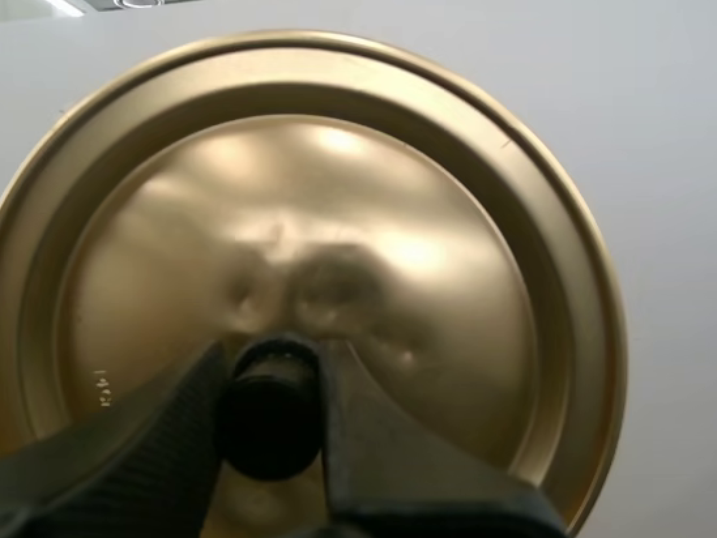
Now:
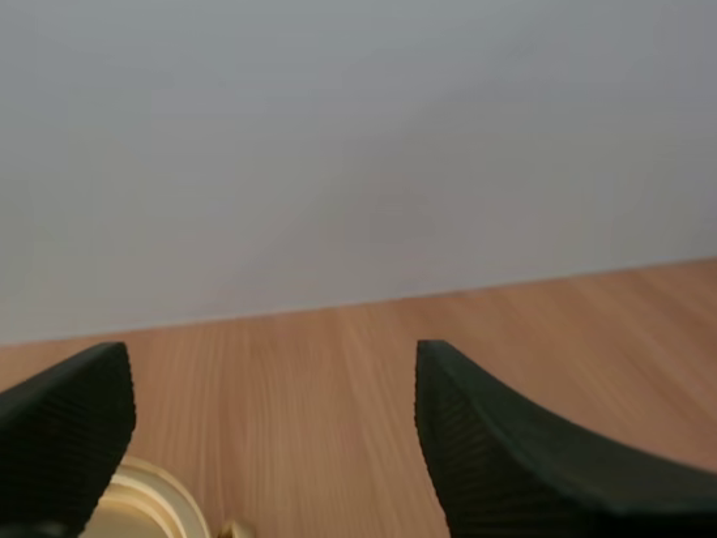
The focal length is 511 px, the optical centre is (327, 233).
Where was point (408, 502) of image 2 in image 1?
out of view
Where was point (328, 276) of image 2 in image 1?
out of view
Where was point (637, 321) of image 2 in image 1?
out of view
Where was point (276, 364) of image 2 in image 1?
out of view
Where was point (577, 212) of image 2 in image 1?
out of view
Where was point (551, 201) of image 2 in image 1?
out of view
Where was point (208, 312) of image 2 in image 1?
out of view
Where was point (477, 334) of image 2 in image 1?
out of view
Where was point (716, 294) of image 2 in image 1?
out of view
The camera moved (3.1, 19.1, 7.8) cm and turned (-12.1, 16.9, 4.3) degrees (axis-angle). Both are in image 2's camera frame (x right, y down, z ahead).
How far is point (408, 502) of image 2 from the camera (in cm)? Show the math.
In image 1: out of view, so can't triangulate
Depth ≈ 46.5 cm
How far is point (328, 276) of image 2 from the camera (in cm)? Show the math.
In image 1: out of view, so can't triangulate
Depth ≈ 61.7 cm
